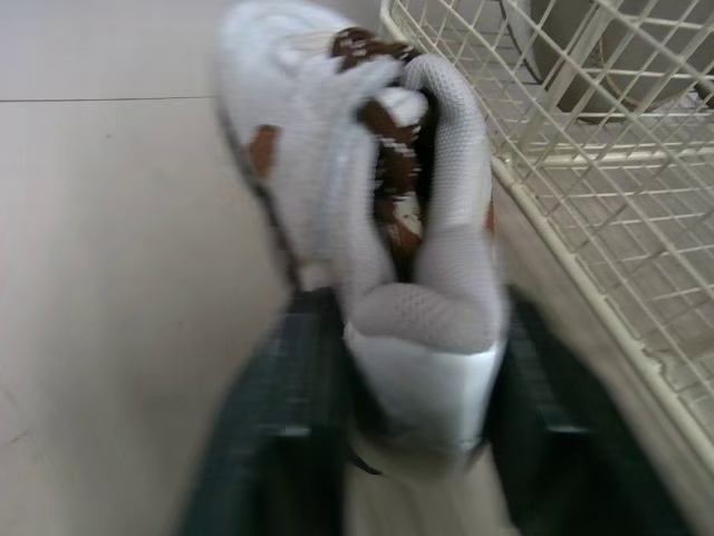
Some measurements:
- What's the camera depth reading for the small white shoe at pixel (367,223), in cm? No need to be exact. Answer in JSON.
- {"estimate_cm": 8}
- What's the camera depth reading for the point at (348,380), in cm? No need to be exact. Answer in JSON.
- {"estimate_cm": 7}
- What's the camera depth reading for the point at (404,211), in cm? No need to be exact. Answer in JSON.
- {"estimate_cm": 8}
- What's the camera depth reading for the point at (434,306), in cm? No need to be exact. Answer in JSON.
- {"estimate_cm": 6}
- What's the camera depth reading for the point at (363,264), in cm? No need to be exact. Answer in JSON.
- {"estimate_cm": 7}
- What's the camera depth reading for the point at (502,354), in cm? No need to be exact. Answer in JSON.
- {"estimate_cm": 7}
